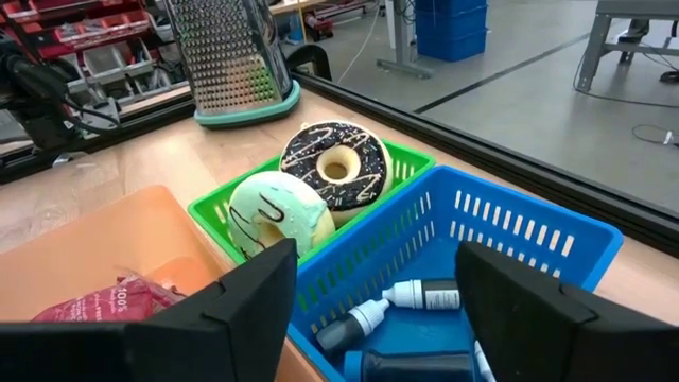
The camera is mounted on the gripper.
camera range to the spot at pixel (566, 55): 2.74 m
camera range to the spot at pixel (553, 105): 2.11 m
camera range to the spot at pixel (373, 314): 0.20 m
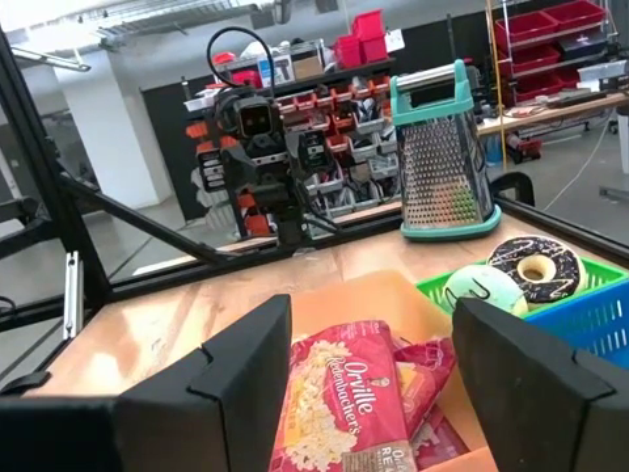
camera range to the spot at pixel (210, 189): 0.59 m
camera range to the spot at pixel (427, 315): 0.37 m
camera range to the spot at pixel (8, 312): 0.79 m
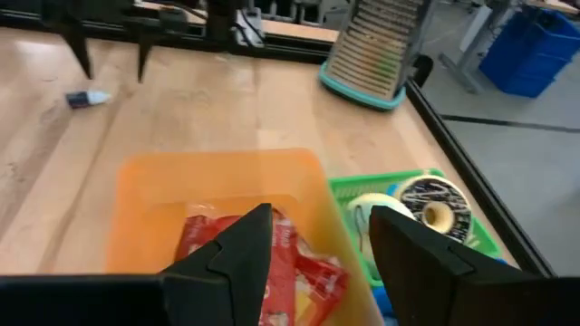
camera range to the spot at pixel (228, 69): 0.52 m
camera range to the spot at pixel (275, 43): 0.58 m
camera range to the spot at pixel (139, 268): 0.26 m
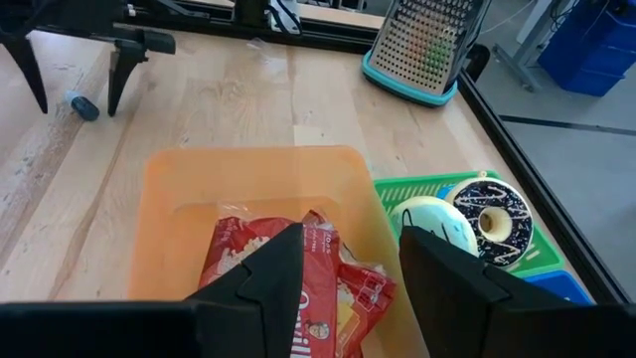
camera range to the spot at pixel (258, 297): 0.06 m
camera range to the spot at pixel (599, 165): 2.02 m
camera range to the spot at pixel (375, 76): 0.50 m
